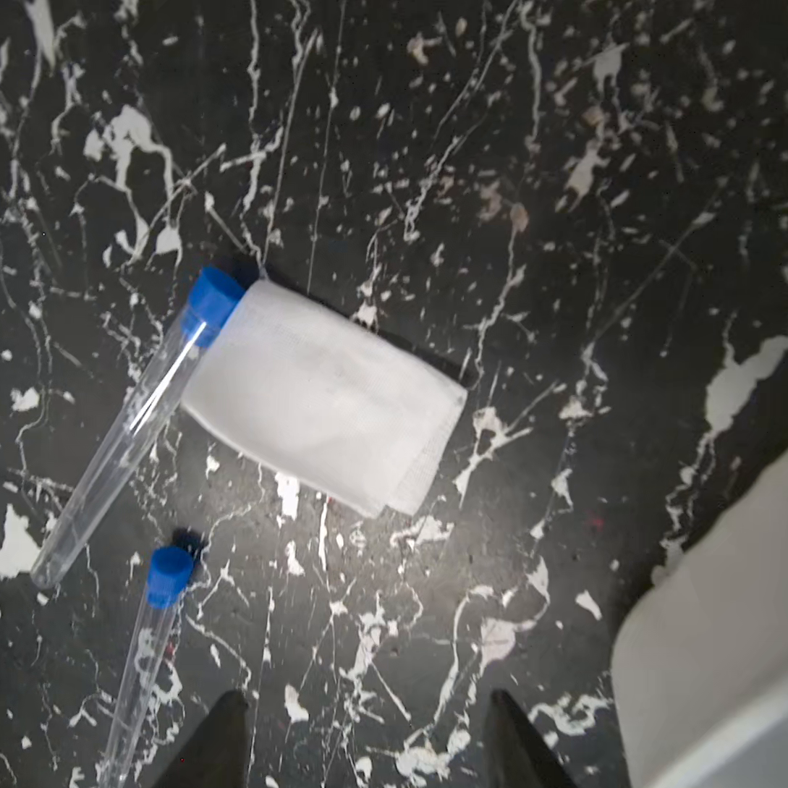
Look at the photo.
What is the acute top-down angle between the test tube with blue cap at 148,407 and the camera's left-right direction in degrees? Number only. 48
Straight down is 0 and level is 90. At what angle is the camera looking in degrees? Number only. 18
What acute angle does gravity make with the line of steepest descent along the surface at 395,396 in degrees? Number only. 87
